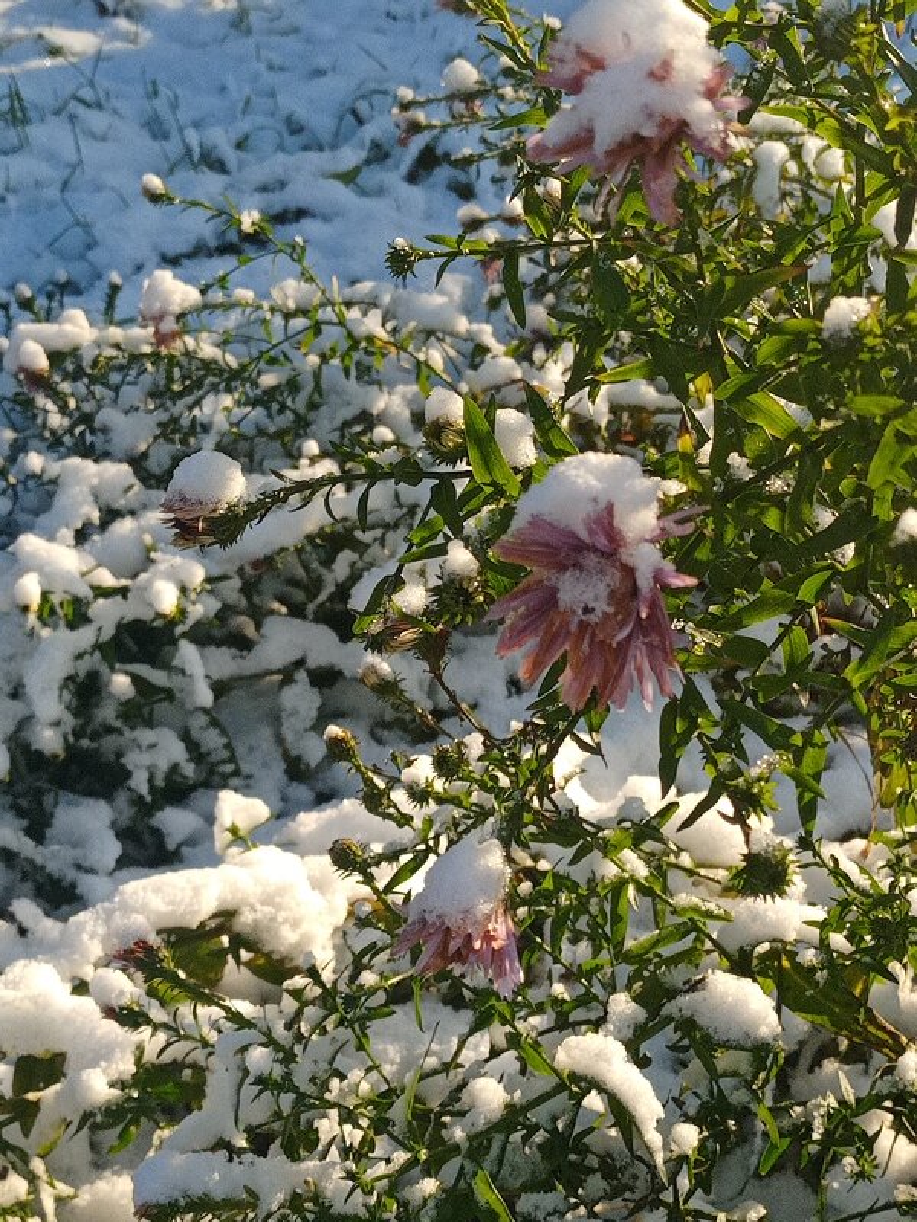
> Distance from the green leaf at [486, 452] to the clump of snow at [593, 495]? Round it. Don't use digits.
six centimetres
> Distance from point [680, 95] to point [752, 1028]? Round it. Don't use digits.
twenty-five centimetres
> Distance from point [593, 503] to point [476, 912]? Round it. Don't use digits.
ten centimetres
